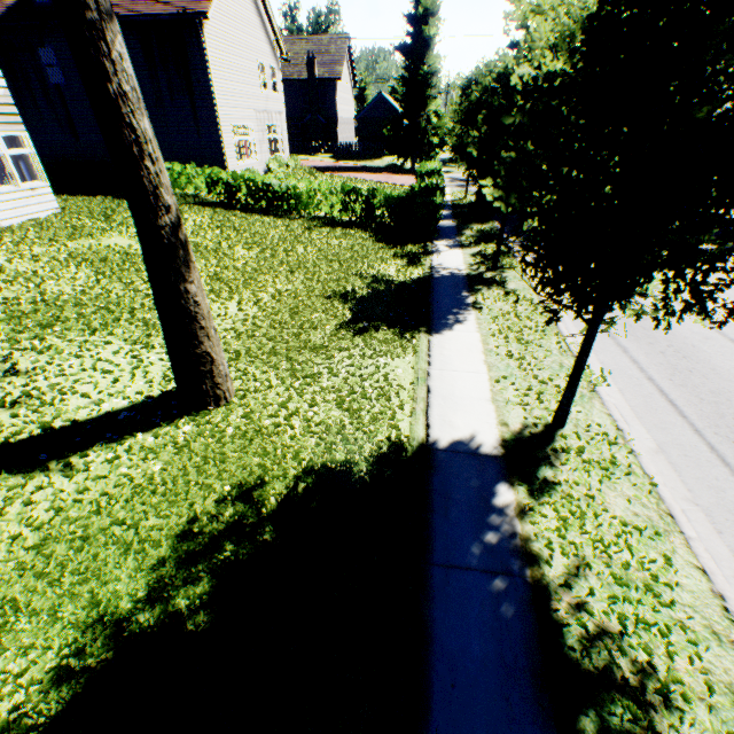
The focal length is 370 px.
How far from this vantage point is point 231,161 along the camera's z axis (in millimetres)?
20312

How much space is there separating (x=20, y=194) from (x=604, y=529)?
18.0 metres

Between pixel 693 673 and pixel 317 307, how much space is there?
8525 mm

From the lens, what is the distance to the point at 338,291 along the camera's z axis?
1045cm

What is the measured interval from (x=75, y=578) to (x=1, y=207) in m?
13.7

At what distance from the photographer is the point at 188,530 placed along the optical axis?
4254 millimetres

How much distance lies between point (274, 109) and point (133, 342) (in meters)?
25.1

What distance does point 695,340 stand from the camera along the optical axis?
8.68 metres

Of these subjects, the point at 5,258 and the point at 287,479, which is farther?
the point at 5,258

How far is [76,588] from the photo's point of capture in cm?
365

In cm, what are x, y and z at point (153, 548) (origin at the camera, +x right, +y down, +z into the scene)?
(-233, 198, 400)

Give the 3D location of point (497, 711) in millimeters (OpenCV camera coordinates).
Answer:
(1105, 2925, 3115)

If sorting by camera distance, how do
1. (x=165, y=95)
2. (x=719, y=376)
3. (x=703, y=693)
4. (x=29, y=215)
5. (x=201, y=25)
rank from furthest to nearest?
(x=165, y=95)
(x=201, y=25)
(x=29, y=215)
(x=719, y=376)
(x=703, y=693)

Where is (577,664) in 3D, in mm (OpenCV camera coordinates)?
(1924, 2721, 3355)

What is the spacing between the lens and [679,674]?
328 centimetres

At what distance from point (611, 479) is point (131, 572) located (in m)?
6.02

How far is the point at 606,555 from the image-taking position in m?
4.23

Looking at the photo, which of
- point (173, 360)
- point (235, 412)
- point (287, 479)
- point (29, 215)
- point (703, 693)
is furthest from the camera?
point (29, 215)

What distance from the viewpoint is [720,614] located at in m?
3.73

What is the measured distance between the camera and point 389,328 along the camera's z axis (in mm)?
8891

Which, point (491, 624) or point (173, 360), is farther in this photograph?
point (173, 360)

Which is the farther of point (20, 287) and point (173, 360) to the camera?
point (20, 287)

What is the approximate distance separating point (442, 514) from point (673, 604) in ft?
7.97
